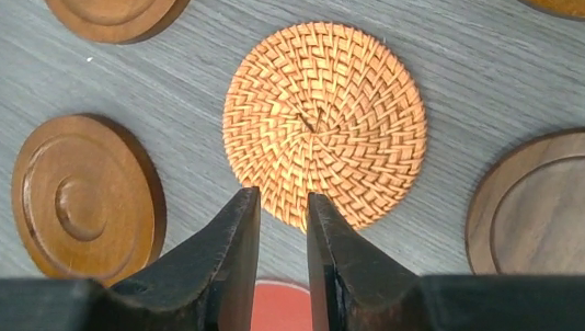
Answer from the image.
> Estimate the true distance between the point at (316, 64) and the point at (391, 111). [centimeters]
The real-world distance between the point at (316, 64) and the point at (391, 111) is approximately 4.1 centimeters.
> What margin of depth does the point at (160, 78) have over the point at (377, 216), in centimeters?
The depth of the point at (160, 78) exceeds that of the point at (377, 216) by 3.8 centimeters.
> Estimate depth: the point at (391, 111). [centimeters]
The depth of the point at (391, 111) is 20.7 centimeters.
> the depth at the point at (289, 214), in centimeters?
In this image, the depth of the point at (289, 214) is roughly 23.3 centimeters.
